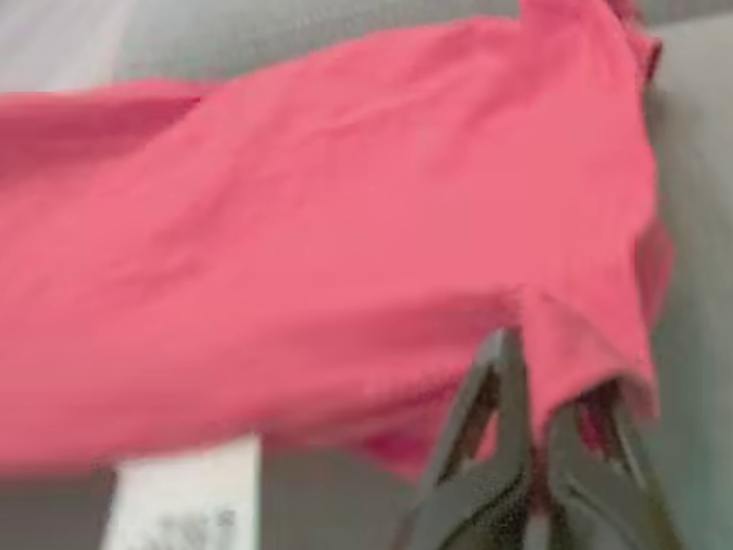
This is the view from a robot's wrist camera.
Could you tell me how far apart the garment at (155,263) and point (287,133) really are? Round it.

About 6 centimetres.

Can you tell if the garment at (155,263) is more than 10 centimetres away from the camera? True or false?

True.

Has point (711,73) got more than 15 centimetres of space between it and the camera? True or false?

True.

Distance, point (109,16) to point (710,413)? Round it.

About 168 centimetres.

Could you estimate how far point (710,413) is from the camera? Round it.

About 17 centimetres.

